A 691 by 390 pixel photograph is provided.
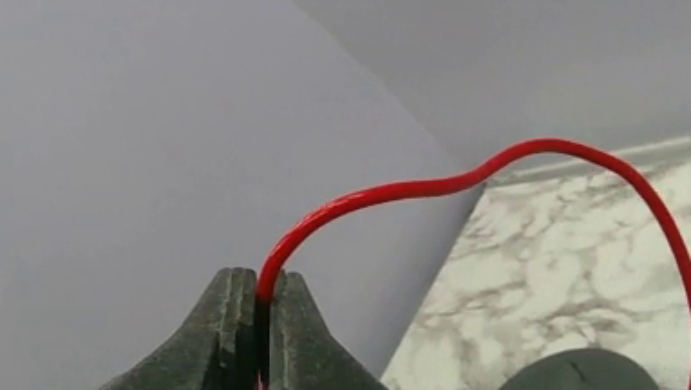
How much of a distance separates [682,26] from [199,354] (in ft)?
2.56

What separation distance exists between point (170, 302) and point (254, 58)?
328mm

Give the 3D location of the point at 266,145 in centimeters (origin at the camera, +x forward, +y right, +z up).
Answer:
(100.1, -10.2, 6.4)

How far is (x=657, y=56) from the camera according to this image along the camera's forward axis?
82.2cm

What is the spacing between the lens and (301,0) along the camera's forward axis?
3.419 feet

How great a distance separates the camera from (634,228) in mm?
850

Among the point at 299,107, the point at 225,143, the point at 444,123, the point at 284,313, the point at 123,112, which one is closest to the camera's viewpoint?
the point at 284,313

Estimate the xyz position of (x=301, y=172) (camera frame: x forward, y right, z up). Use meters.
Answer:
(1.022, -0.059, 0.030)

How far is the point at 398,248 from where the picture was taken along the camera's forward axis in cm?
109.3

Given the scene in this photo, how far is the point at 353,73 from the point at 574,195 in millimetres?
336

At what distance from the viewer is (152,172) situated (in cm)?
91.5

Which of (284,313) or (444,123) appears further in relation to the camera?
(444,123)

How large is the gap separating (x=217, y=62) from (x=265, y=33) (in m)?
0.08

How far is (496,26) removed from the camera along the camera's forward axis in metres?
0.90

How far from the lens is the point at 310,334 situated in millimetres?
107

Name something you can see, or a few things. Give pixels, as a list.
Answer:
- cable [536,148]

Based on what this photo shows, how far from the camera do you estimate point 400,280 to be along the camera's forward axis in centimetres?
108.8

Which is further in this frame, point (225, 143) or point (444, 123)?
point (444, 123)
